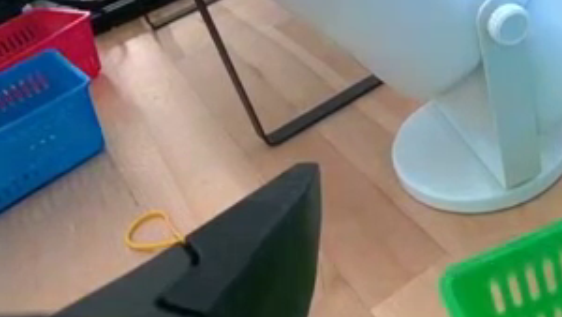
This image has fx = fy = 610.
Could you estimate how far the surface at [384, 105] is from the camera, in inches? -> 16.1 inches
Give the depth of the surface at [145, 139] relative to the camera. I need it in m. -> 0.488 metres
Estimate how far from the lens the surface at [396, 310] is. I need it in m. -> 0.280 metres
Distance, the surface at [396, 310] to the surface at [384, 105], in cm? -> 16.7 centimetres
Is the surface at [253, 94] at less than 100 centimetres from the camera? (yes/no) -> yes
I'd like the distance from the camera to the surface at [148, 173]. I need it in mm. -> 448 millimetres
